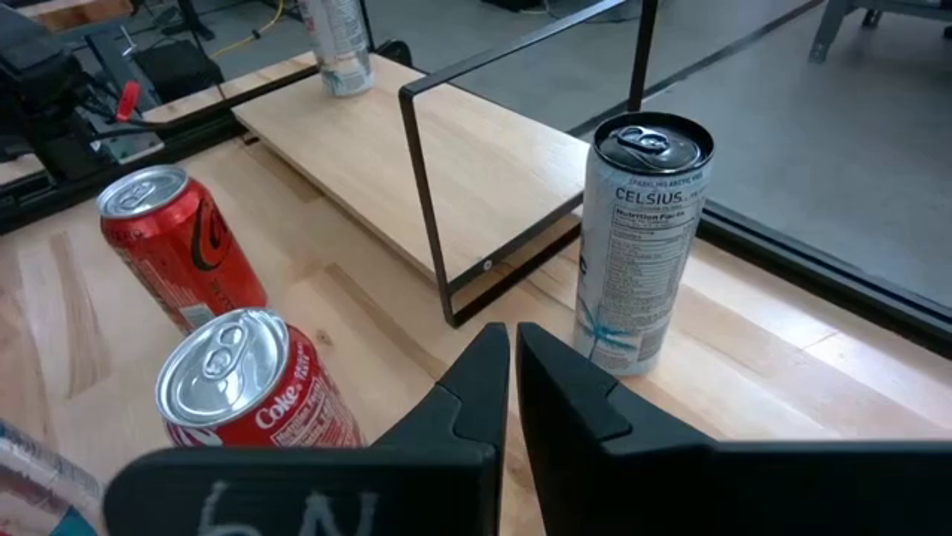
Lining my fingers up with the red cola can at pixel [246, 389] takes a sideways move of 4 in to the left.
Lining my fingers up with the slim can at pixel [652, 148] takes a sideways move of 3 in to the right.
Along the gripper's pointing direction, the slim can at pixel [652, 148] lies ahead of the fingertips by 5 in.
